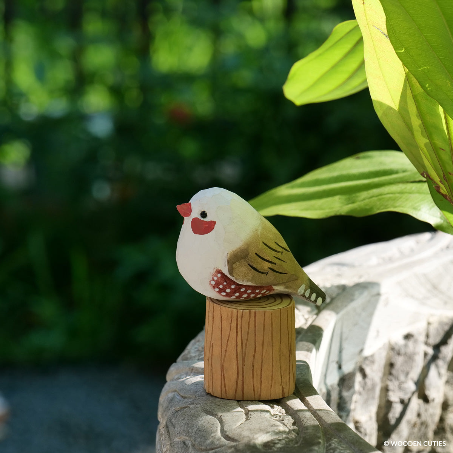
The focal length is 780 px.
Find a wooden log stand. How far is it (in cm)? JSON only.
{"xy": [250, 348], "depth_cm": 40.1}
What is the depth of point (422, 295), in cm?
52.8
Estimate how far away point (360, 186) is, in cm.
48.5
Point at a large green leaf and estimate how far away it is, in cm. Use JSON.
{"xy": [329, 68], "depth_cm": 51.0}
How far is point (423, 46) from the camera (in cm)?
38.4
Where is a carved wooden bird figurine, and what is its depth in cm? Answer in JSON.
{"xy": [236, 251], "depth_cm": 40.5}
